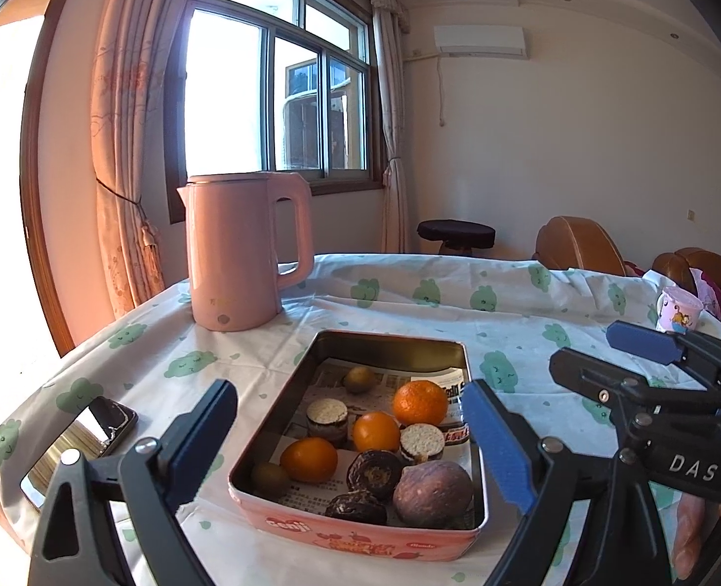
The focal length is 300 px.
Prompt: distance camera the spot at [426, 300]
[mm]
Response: approx. 466 mm

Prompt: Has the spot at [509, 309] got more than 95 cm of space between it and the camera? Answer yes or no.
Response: no

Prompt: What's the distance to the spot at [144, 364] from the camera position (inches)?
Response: approx. 11.7 in

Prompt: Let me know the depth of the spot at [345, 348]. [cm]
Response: approx. 31.5 cm

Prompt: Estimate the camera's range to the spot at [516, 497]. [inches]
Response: approx. 2.4 in

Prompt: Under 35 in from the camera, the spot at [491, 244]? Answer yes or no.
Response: no

